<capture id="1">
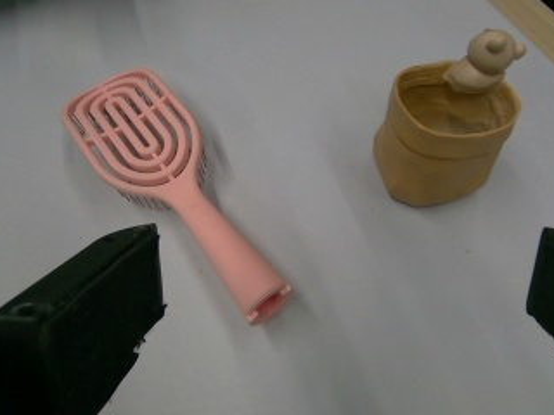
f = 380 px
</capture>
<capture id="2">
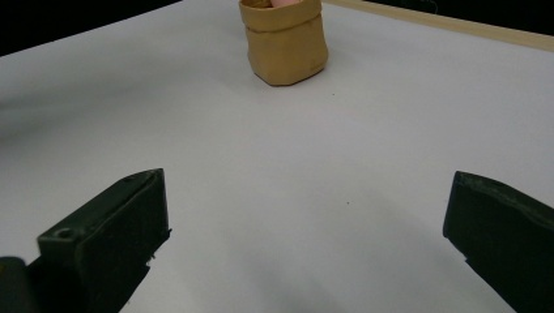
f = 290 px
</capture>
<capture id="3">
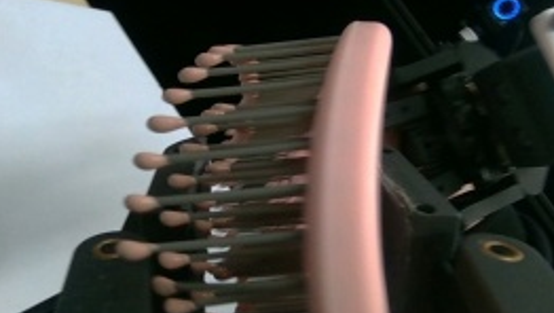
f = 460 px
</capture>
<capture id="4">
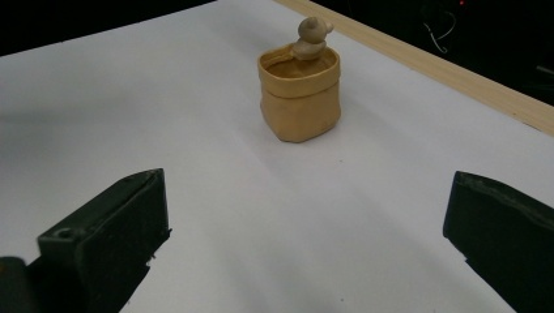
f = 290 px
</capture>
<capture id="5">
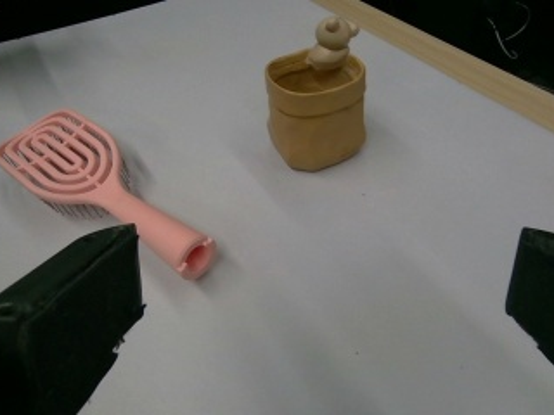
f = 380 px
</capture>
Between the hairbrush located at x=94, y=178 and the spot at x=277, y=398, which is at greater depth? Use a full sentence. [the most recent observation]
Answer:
For the hairbrush located at x=94, y=178 versus the spot at x=277, y=398, the deeper object is the hairbrush located at x=94, y=178.
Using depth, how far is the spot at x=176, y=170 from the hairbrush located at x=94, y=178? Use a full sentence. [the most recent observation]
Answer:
The direct distance between the spot at x=176, y=170 and the hairbrush located at x=94, y=178 works out to 66 millimetres.
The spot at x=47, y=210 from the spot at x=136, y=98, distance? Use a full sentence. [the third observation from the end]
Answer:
Going straight from the spot at x=47, y=210 to the spot at x=136, y=98 covers 229 millimetres.
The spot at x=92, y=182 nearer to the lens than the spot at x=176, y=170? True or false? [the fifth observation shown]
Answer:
true
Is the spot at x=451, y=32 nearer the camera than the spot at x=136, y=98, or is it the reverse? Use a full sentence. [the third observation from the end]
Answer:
Measured from the camera, the closer of the spot at x=451, y=32 and the spot at x=136, y=98 is the spot at x=136, y=98.
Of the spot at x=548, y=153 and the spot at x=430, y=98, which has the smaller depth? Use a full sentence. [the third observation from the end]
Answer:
For the spot at x=548, y=153 versus the spot at x=430, y=98, closer to the camera is the spot at x=548, y=153.
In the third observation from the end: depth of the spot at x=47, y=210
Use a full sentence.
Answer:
The range from the camera to the spot at x=47, y=210 is 338 millimetres.
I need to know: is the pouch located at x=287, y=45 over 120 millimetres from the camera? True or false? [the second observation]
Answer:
true
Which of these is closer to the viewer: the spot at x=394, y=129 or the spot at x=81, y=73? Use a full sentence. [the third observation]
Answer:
Between the spot at x=81, y=73 and the spot at x=394, y=129, the nearer to the camera turns out to be the spot at x=394, y=129.
